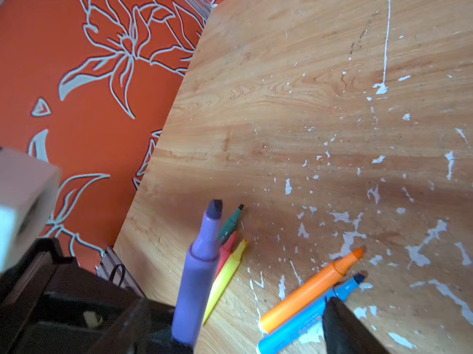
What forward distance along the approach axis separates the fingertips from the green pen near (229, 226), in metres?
0.205 m
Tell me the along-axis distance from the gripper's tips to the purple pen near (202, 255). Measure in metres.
0.018 m
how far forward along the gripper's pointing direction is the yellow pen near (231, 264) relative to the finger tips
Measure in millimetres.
162 mm
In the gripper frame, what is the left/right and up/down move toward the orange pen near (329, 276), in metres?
right: 0.083 m, down: 0.088 m
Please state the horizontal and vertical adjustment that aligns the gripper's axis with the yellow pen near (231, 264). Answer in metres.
left: 0.004 m, down: 0.148 m
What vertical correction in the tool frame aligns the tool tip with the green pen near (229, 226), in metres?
down: 0.127 m
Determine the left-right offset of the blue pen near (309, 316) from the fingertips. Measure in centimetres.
right: 6.5 cm
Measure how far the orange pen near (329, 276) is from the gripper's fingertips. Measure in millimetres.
151 mm
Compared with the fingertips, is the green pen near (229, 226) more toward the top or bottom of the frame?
top
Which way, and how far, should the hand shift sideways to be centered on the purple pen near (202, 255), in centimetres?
left: 1.4 cm
